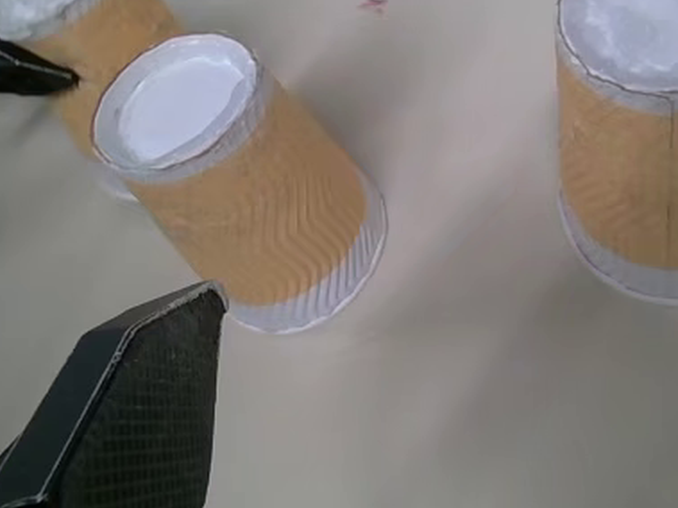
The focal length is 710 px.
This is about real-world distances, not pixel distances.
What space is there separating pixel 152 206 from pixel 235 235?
0.024 m

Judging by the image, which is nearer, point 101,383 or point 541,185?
point 101,383

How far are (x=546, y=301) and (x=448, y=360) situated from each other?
1.42 inches

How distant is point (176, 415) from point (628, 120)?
4.78 inches

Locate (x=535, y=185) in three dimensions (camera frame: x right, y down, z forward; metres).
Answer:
(0.068, -0.024, 0.239)

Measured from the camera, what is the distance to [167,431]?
0.081 m

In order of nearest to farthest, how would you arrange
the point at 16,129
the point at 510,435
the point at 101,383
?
the point at 101,383 < the point at 510,435 < the point at 16,129

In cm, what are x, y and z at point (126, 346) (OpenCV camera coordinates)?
(-2.2, 1.0, 7.7)

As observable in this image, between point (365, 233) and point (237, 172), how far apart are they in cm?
6.2

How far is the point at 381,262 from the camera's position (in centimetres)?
24.1

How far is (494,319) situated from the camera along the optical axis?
0.220 meters

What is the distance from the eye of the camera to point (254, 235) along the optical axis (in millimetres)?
207

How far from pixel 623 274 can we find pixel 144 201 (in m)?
0.138

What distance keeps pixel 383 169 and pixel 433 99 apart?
3.7cm

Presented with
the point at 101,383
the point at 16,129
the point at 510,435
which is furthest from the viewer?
the point at 16,129

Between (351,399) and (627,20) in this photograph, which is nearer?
(627,20)

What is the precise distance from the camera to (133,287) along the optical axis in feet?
0.914

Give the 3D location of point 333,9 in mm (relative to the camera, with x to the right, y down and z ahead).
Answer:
(-2, -109, 314)

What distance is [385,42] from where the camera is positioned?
0.967 feet

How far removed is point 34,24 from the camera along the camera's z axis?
0.786 feet

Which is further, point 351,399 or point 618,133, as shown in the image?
point 351,399

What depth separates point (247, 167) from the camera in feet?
0.639

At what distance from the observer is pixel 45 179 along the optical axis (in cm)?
32.6
